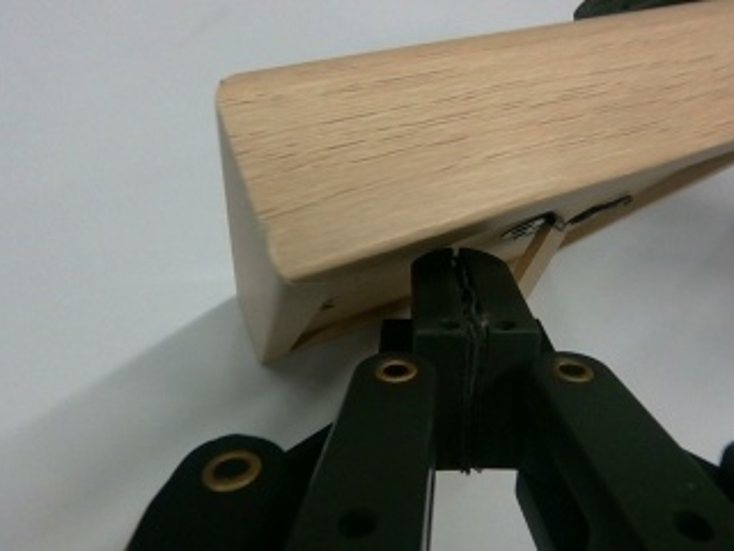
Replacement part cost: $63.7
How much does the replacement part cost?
The replacement part costs $63.7.
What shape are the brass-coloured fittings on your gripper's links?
Round rings
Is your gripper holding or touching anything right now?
The closed gripper tips are right up against the side of a wooden object and may be touching it, but nothing is clearly held between them.
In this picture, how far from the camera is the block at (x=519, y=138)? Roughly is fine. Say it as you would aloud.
nine centimetres
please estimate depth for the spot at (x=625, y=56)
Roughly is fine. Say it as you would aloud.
nine centimetres
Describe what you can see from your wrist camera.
A light wooden object with a flat, grained top lies on a plain white surface, casting a soft shadow to the left. Dark gripper fingers with brass-coloured rings at their joints reach in from the bottom, with their tips next to the object's side. Part of something dark is also visible at the top right edge.
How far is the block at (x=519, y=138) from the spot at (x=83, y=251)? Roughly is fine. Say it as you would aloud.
seventeen centimetres
